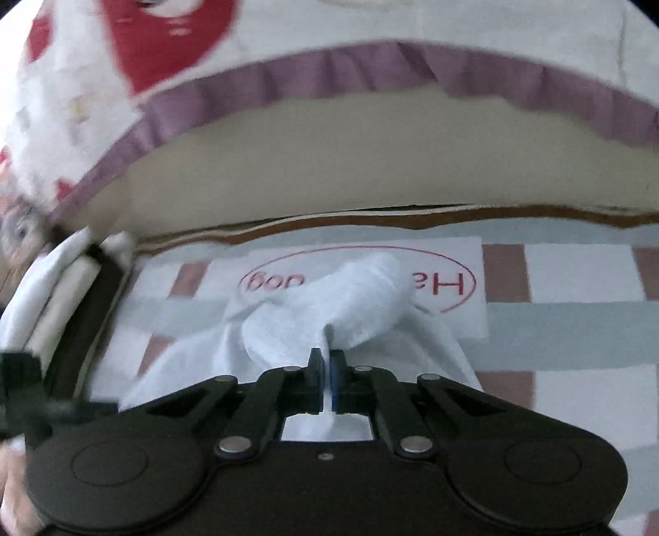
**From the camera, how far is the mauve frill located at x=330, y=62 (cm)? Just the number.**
22.2

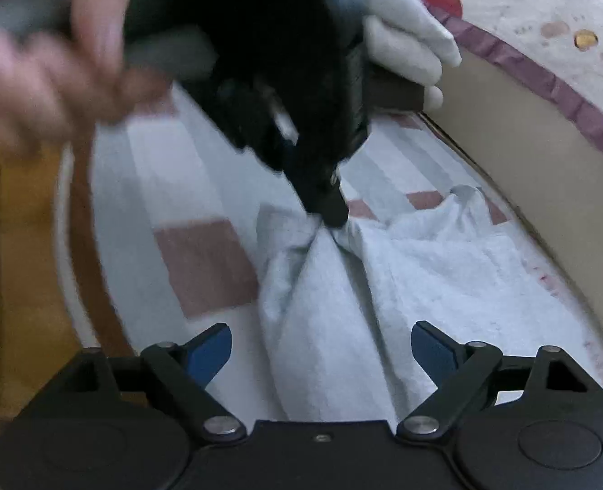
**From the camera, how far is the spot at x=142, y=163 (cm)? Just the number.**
22.5

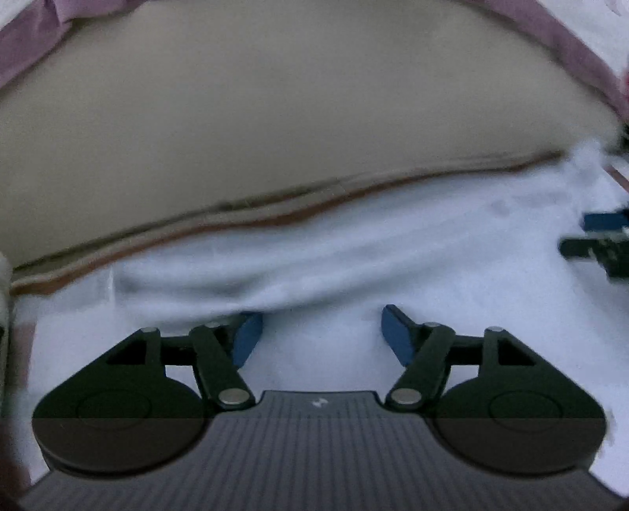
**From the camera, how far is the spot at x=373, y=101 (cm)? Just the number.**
20.1

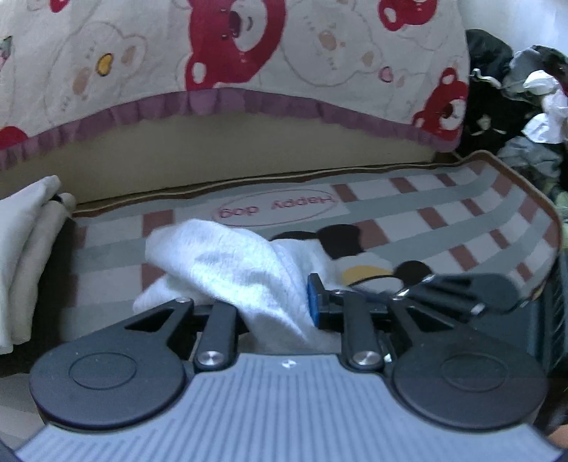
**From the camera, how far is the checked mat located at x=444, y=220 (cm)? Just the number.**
57.6

